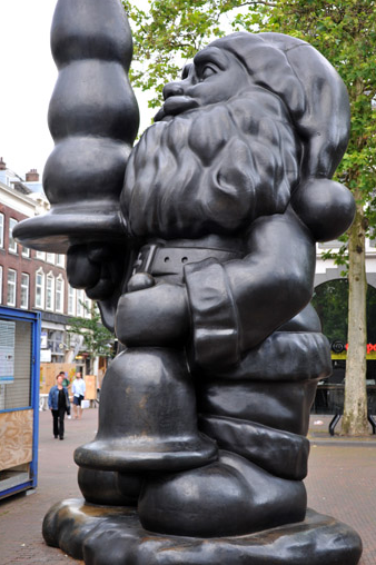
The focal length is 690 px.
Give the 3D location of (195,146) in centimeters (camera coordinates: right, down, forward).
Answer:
(5, -88, 445)

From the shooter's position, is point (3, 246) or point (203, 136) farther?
point (3, 246)

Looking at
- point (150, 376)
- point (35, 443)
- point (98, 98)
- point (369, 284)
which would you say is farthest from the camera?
point (369, 284)

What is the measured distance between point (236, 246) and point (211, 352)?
2.54 ft

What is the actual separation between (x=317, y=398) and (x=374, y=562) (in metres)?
20.0

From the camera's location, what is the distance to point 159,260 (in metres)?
4.51

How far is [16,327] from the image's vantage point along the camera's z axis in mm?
8296

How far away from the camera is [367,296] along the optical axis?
24077 millimetres

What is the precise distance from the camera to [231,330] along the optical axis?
4.13 m

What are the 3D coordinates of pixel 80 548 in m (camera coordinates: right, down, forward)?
(-0.68, 1.68, 4.35)

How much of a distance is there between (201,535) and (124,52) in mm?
3496

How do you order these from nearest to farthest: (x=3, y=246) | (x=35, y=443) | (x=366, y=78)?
(x=35, y=443) → (x=366, y=78) → (x=3, y=246)

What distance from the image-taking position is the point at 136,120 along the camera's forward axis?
5.26 m

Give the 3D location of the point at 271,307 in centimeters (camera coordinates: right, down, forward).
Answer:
(51, 15, 421)

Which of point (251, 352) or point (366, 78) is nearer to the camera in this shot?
point (251, 352)

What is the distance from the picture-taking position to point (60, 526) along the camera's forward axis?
4.70 meters

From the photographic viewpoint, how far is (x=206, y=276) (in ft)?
13.7

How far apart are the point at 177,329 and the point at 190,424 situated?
1.90 feet

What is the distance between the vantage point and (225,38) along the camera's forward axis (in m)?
4.91

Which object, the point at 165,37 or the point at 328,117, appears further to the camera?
the point at 165,37

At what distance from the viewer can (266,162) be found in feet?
14.3

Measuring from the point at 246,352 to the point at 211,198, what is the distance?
989 millimetres

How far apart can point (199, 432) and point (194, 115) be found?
208 cm
